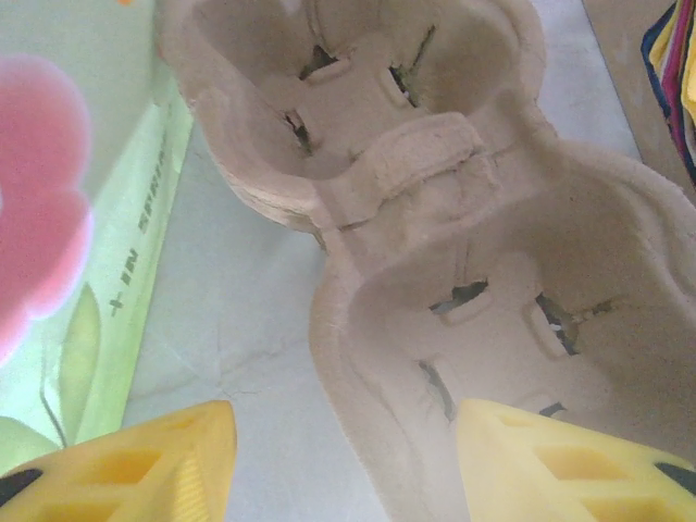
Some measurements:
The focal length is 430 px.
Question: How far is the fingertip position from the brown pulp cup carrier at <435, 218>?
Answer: approximately 0.056m

